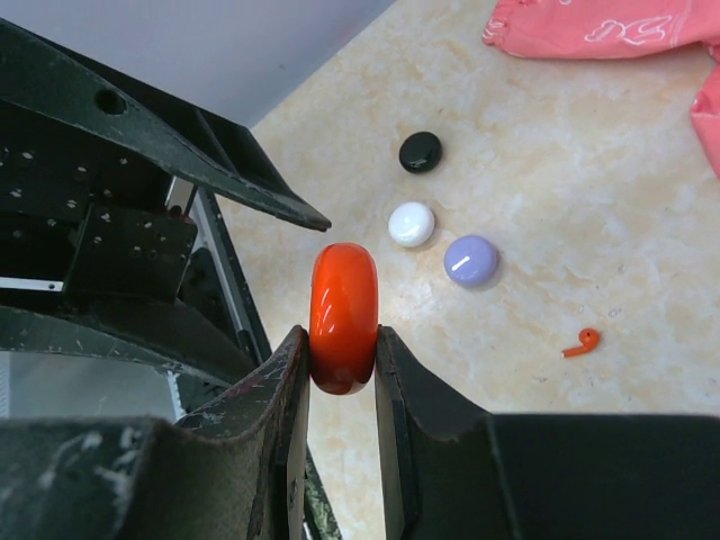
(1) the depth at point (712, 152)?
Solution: 354 mm
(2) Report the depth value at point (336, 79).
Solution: 613 mm
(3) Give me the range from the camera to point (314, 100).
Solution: 621 mm
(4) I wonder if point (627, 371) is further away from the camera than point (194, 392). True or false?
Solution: false
